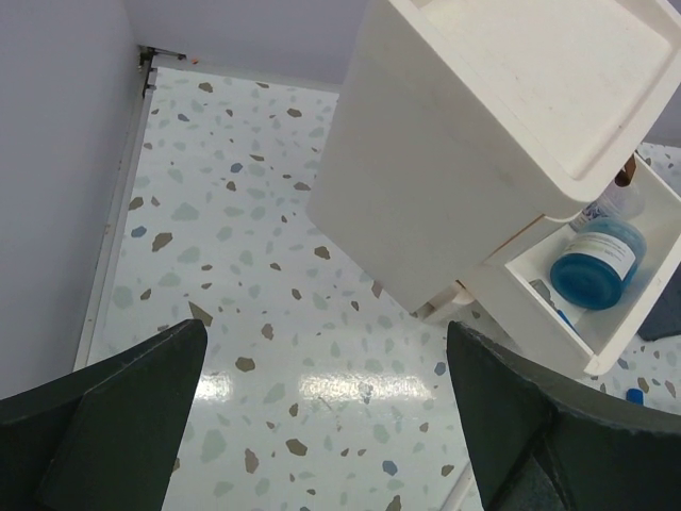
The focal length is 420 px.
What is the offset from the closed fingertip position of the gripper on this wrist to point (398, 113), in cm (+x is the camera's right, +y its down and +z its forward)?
(4.4, -12.7, 14.5)

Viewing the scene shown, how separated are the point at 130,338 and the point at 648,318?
614 mm

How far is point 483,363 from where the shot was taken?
0.11m

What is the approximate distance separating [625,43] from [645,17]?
0.05 metres

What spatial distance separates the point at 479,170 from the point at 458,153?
18 mm

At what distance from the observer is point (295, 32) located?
0.53 metres

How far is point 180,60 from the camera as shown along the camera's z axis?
1.832 ft

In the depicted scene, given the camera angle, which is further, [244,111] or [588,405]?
[244,111]

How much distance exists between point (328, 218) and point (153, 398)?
0.36m

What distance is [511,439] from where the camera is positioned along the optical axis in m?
0.09

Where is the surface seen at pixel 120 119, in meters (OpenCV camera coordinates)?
(-0.278, -0.171, 0.504)

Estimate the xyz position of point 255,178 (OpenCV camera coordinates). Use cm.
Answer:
(-10.9, -9.6, 49.3)

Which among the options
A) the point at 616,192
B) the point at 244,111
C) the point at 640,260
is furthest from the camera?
the point at 244,111

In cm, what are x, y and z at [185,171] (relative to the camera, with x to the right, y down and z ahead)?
(-18.5, -10.0, 47.4)

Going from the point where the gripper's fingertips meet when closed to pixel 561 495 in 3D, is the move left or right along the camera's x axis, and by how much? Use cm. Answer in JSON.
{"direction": "right", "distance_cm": 4.5}

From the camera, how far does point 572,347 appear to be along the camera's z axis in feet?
1.10

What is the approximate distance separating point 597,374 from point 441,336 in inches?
6.69

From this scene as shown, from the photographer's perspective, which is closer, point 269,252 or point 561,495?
point 561,495

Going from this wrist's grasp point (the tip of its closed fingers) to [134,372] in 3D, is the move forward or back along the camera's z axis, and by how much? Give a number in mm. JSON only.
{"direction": "back", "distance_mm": 52}

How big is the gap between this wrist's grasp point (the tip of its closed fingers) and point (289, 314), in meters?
0.29

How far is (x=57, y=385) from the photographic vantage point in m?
0.09

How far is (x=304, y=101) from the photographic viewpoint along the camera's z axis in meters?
0.56

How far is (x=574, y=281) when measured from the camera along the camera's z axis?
15.75 inches

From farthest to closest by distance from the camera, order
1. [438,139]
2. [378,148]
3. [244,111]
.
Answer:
[244,111]
[378,148]
[438,139]

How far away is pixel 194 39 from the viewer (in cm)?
53.9

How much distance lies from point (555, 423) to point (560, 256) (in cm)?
37.9

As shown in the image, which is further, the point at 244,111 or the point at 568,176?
the point at 244,111
